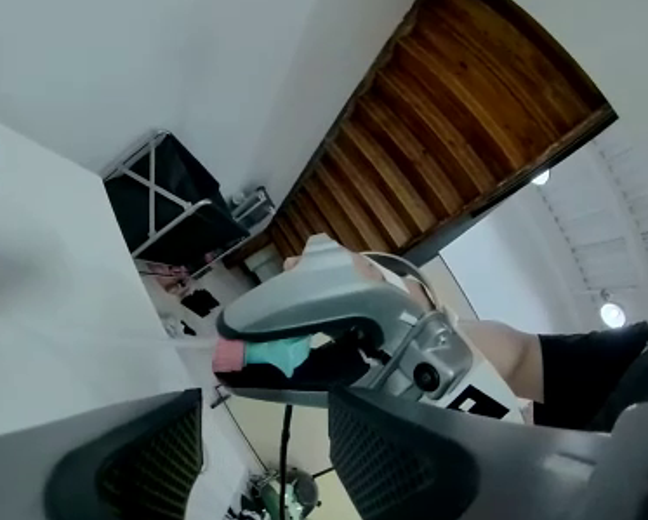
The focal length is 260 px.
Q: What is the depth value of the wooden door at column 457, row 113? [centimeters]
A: Roughly 154.2 cm from the viewpoint.
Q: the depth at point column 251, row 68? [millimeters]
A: That's 1132 mm.
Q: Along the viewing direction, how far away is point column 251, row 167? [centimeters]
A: Depth: 200.6 cm.
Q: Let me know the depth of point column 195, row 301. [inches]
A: The depth is 76.0 in.
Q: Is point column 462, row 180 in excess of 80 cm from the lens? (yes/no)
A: Yes.
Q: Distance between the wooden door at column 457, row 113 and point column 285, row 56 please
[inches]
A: It comes to 44.1 in.
